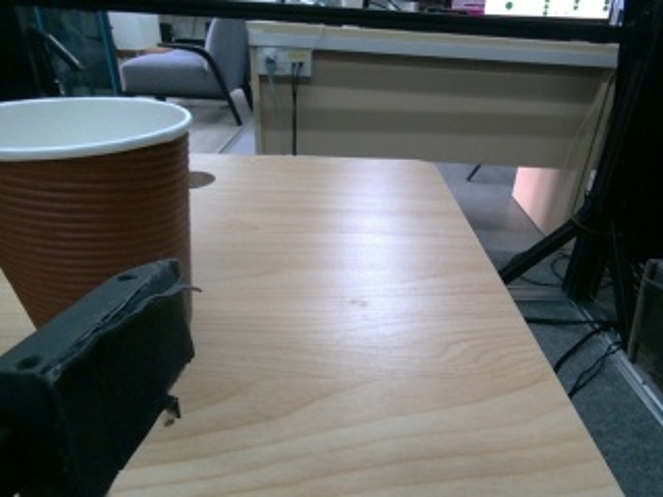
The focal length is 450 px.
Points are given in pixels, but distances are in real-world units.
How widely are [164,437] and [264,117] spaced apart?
145.7cm

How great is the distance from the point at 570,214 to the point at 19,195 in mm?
1788

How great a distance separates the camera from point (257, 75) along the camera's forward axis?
1474mm

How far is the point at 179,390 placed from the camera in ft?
0.675

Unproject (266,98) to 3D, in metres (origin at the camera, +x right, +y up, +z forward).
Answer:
(-0.211, 0.495, 1.505)

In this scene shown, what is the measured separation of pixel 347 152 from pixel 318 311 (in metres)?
1.380

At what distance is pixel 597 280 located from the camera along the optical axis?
4.339 feet

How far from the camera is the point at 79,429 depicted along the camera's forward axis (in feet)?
0.203

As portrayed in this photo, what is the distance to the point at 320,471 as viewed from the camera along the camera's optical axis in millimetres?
169

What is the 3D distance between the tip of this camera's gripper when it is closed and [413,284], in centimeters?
17.5

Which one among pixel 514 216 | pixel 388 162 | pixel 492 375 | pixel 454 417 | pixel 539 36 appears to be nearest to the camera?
pixel 454 417

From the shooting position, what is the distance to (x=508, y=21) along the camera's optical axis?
3.407 ft

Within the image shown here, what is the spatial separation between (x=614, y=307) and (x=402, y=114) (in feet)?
3.022

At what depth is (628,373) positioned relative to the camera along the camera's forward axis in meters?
1.106

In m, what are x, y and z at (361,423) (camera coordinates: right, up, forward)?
(0.013, -0.074, 0.189)

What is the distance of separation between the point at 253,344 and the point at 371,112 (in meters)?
1.392

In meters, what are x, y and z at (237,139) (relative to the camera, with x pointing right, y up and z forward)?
(-0.597, 0.700, 2.955)

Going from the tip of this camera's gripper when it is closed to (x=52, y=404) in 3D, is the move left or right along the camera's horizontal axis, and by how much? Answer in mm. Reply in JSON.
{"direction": "left", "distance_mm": 53}

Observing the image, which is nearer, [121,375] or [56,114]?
[121,375]

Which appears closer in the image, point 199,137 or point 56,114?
point 56,114

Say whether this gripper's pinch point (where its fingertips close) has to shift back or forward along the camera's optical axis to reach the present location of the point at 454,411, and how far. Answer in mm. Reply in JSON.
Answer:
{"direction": "forward", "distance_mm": 82}

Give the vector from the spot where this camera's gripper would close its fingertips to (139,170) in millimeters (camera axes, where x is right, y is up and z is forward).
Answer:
(-87, 34, 56)

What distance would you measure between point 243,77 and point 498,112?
2.525m

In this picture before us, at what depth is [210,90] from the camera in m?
3.259

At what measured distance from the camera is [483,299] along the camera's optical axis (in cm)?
26.9

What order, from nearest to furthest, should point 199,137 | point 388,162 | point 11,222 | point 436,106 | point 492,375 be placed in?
point 11,222
point 492,375
point 388,162
point 436,106
point 199,137

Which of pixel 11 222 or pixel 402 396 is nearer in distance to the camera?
pixel 11 222
